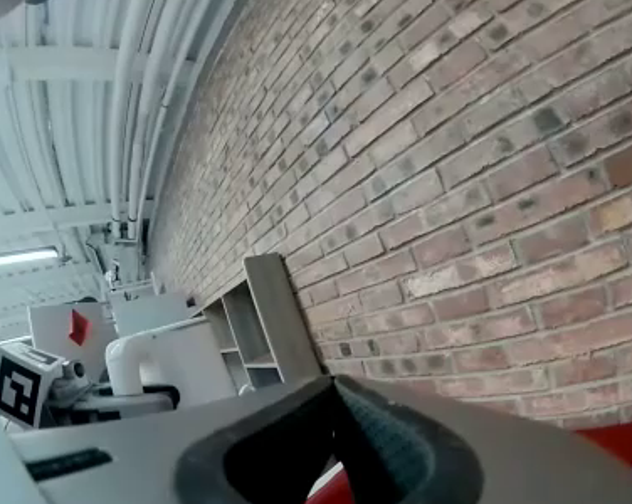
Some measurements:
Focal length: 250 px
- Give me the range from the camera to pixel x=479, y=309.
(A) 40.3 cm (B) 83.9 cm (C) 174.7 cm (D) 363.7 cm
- A
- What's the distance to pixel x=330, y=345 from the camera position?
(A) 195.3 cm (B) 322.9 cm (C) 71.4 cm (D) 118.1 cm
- C
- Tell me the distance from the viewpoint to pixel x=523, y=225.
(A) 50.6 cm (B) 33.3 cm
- B
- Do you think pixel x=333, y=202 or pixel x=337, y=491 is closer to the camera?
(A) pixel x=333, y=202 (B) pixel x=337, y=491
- B
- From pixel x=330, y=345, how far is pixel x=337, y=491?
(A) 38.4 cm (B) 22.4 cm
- A
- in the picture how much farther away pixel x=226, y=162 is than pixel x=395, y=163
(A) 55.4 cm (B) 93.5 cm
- A
